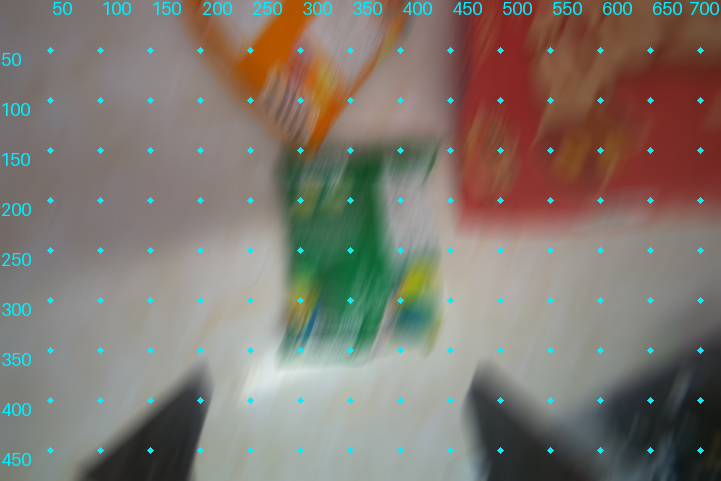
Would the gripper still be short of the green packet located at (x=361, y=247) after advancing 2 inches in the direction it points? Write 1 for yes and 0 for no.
1
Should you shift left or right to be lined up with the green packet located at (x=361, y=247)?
right
